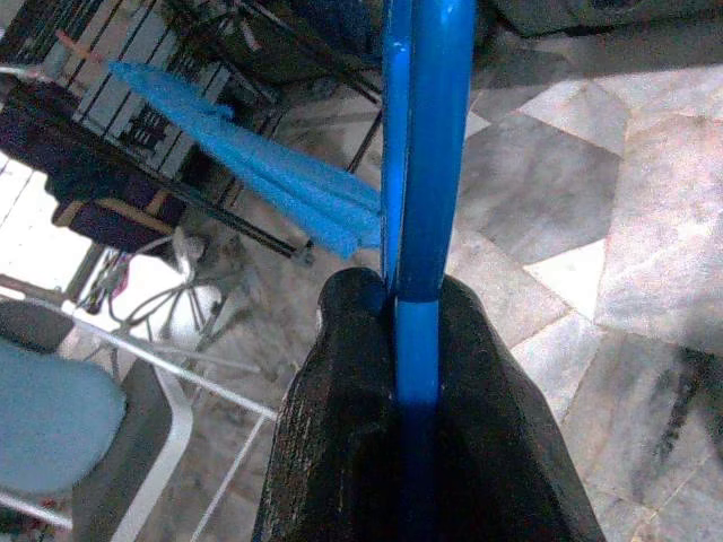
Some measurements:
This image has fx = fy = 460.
(1) Tell me how far it is between the point at (20, 499) and the point at (562, 286). [cm]
Solution: 117.0 centimetres
(2) quick q: the point at (20, 499) under 150 centimetres from the cam?
Solution: yep
(3) Depth estimate for the point at (526, 58), please. [cm]
Solution: 120.8 centimetres
(4) the camera and the point at (706, 346) less than 100 centimetres apart?
Solution: yep
(5) Looking at this photo, what's the depth of the point at (582, 370) (cm)?
Solution: 81.6 centimetres
(6) The point at (20, 503) — depth (cm)?
Solution: 92.9 centimetres
(7) Where along the depth axis is the point at (562, 286), counting from the camera (cm)?
Solution: 90.3 centimetres
